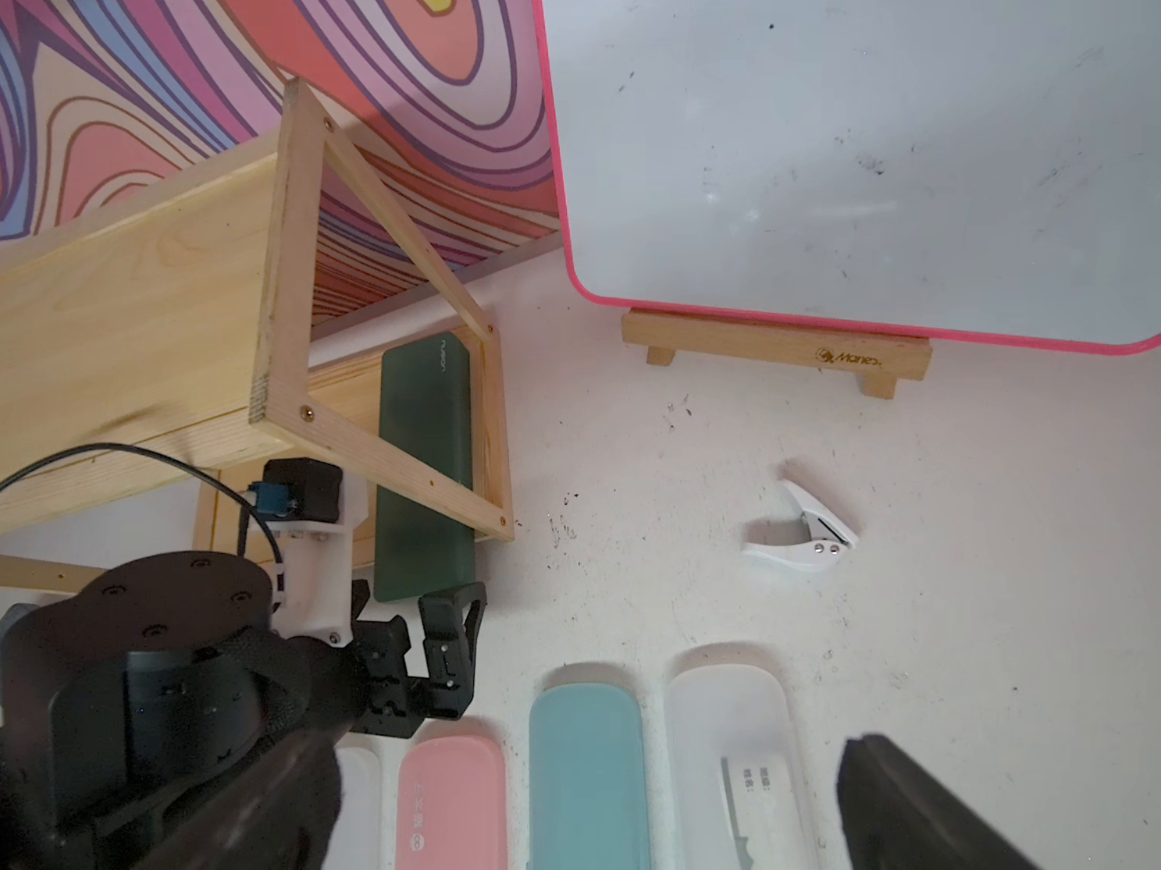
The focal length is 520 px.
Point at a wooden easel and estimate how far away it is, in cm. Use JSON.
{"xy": [884, 359], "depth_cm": 31.7}
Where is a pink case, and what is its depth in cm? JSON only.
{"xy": [452, 775], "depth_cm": 35.9}
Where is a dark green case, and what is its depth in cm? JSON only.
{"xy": [426, 544], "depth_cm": 37.8}
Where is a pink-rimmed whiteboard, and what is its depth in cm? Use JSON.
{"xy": [1014, 173], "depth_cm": 25.7}
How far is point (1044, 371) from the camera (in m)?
0.341
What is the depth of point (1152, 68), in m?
0.220
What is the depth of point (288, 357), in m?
0.219
